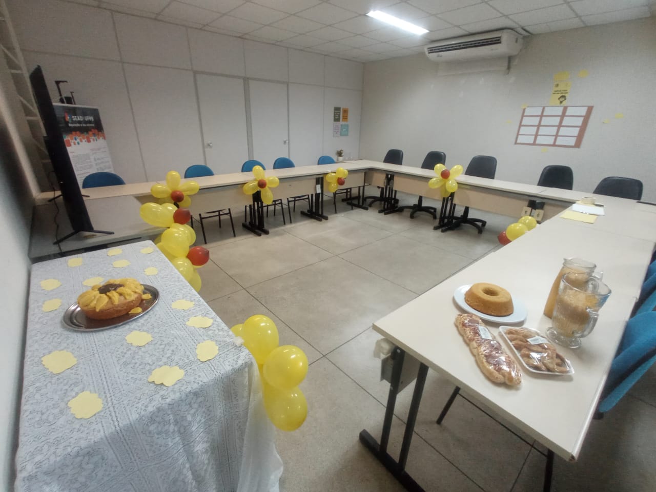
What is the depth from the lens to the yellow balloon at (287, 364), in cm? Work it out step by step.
Edge pixels: (262, 368), (308, 367)
Physical span across the line of sight ~ 15.8 cm
Span in pixels = sqrt((308 - 262)**2 + (368 - 367)**2) = 46 px
Focal length ~ 280 px
Depth = focal length * physical span / span in pixels = 280 * 15.8 / 46 = 96.2 cm
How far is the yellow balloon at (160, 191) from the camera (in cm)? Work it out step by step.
Edge pixels: (150, 191), (171, 191)
Physical span across the line of sight ~ 21.6 cm
Span in pixels = 171 - 150 = 21 px
Depth = focal length * physical span / span in pixels = 280 * 21.6 / 21 = 288.0 cm
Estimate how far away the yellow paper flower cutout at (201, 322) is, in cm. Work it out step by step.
Edge pixels: (186, 322), (213, 322)
Physical span across the line of sight ~ 9.8 cm
Span in pixels = 213 - 186 = 27 px
Depth = focal length * physical span / span in pixels = 280 * 9.8 / 27 = 101.6 cm
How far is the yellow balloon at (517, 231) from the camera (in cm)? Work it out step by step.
Edge pixels: (506, 237), (525, 225)
Physical span across the line of sight ~ 19.7 cm
Span in pixels = sqrt((525 - 506)**2 + (237 - 225)**2) = 22 px
Depth = focal length * physical span / span in pixels = 280 * 19.7 / 22 = 250.7 cm
